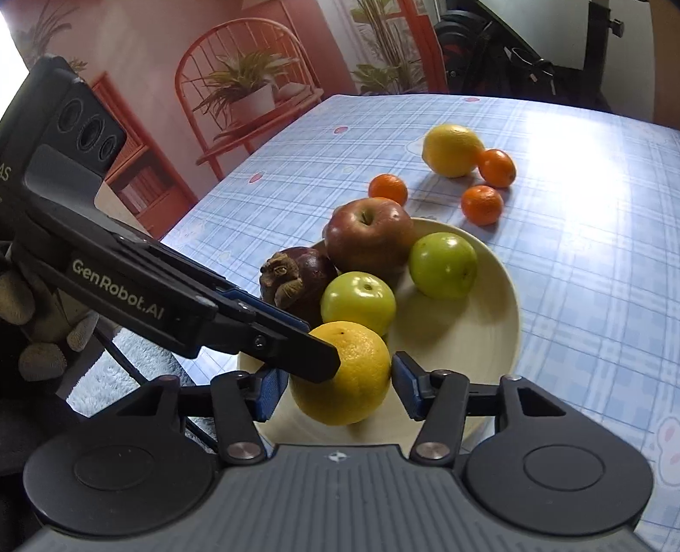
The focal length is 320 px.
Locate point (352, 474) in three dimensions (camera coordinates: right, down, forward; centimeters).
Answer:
(0.2, 3.5, 5.0)

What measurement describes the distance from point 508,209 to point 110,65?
98.8cm

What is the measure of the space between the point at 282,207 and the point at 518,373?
31.7 centimetres

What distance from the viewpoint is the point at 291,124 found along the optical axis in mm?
604

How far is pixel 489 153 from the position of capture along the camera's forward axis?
0.838 feet

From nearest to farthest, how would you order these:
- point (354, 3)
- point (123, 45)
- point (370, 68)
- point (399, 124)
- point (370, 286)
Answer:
point (370, 286), point (399, 124), point (123, 45), point (354, 3), point (370, 68)

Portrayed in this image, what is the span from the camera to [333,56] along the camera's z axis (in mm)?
840

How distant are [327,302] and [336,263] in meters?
0.04

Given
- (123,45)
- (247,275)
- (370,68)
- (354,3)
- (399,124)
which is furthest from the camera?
(370,68)

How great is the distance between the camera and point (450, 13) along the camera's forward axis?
829 millimetres

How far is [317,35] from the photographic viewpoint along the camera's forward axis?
77.8 cm

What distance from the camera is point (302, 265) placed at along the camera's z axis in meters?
0.21

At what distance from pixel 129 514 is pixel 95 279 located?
62 mm

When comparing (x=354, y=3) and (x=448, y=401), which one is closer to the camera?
(x=448, y=401)

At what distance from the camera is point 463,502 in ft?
0.13

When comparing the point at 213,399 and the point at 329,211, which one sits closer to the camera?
the point at 213,399

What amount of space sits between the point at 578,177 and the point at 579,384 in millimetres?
208

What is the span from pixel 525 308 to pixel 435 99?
1.347 feet

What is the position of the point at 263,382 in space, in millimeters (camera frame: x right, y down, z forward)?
(-24, 33, 95)

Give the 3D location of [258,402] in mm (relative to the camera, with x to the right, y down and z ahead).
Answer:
(-23, 36, 84)

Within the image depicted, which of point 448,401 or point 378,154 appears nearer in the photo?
point 448,401

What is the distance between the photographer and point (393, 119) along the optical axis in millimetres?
448

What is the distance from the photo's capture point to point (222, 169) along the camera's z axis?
919 mm
